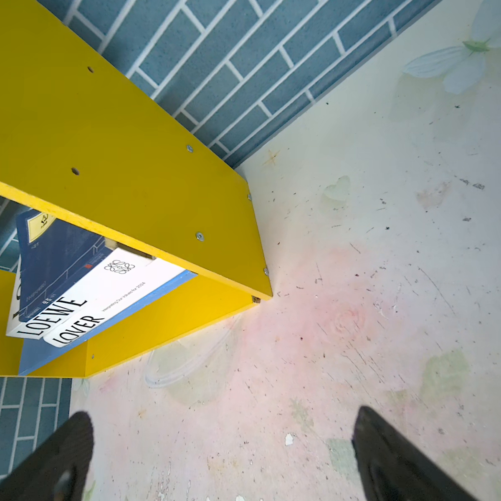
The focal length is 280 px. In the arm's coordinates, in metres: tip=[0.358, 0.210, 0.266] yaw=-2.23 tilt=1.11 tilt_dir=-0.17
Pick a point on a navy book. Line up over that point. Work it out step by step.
Navy book: at (62, 249)
Going straight down, the gripper lands at: (402, 410)
Gap right in the image: about -0.221 m
Gap up in the image: about 0.144 m
Image right, in the arm's axes = (cos(yaw), sin(yaw)) = (cos(-2.23), sin(-2.23)) = (-0.612, -0.790)
Image up, in the arm's axes = (-sin(yaw), cos(yaw)) = (0.790, -0.612)
Move = gap right * image right + gap up * image up = -0.221 * (-0.612, -0.790) + 0.144 * (0.790, -0.612) = (0.249, 0.086) m
Goal = tip + move = (0.358, 0.210) + (0.249, 0.086) = (0.607, 0.296) m
Length of the move = sqrt(0.249^2 + 0.086^2) = 0.263 m
Lined up to begin with (within 0.02 m)? 0.263 >= 0.02, so no
